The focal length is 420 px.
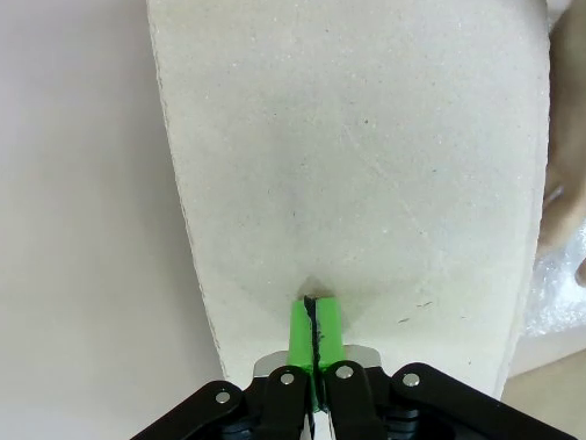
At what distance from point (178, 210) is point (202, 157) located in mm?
97

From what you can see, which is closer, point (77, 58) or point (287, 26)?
point (287, 26)

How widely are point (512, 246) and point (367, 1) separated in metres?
0.10

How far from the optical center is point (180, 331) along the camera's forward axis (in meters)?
0.25

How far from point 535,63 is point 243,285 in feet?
0.41

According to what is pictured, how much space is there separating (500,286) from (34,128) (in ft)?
0.76

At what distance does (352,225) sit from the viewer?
0.447 feet

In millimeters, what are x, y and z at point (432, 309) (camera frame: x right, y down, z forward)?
(52, 34, 149)

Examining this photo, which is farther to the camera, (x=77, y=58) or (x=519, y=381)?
(x=519, y=381)

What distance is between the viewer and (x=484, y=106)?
11.9cm

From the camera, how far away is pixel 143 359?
0.843ft

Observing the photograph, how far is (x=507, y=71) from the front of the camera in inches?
4.48

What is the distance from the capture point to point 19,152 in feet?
0.64

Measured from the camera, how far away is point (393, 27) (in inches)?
4.36

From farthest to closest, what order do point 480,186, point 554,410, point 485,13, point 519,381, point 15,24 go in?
point 519,381, point 554,410, point 15,24, point 480,186, point 485,13

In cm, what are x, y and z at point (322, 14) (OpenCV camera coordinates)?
(0.9, -5.8, 11.0)

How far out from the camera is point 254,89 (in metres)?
0.12

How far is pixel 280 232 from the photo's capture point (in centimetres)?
13.8

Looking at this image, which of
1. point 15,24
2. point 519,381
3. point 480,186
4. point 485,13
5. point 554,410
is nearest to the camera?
point 485,13

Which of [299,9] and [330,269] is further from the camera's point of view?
[330,269]

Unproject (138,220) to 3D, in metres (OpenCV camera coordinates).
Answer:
(-0.084, 0.000, 0.218)

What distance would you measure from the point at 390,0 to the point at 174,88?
0.227 ft

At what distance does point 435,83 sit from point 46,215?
0.21 metres
